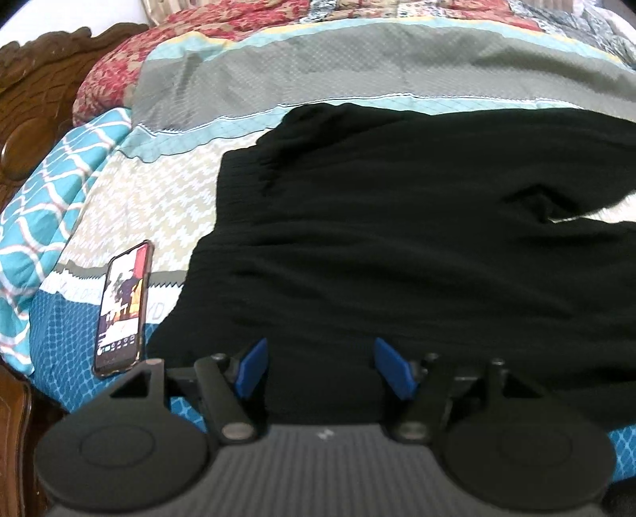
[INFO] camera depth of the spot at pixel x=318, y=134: 30.1cm
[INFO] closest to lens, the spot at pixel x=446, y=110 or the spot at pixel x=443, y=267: the spot at pixel x=443, y=267
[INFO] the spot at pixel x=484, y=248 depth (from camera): 19.4cm
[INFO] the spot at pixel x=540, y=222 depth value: 19.5cm
